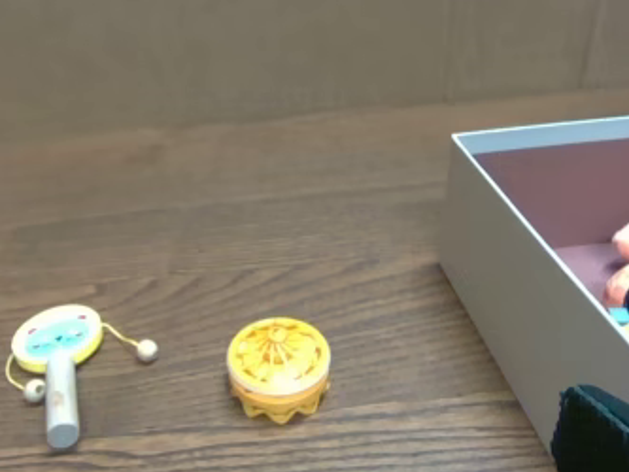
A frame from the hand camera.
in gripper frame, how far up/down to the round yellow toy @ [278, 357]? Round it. Go 14cm down.
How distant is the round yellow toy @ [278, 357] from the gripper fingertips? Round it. 22cm, roughly.
